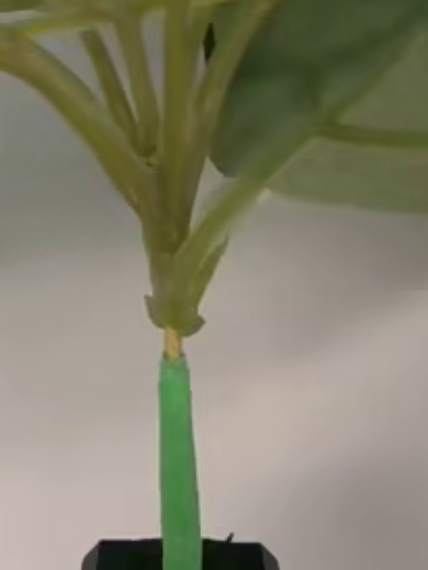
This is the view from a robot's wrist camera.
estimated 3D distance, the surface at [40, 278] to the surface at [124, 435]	0.04 m
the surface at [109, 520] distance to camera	0.18 m
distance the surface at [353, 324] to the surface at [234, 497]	0.04 m
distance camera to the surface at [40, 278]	0.17 m
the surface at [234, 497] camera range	0.18 m
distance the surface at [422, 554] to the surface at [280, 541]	0.03 m
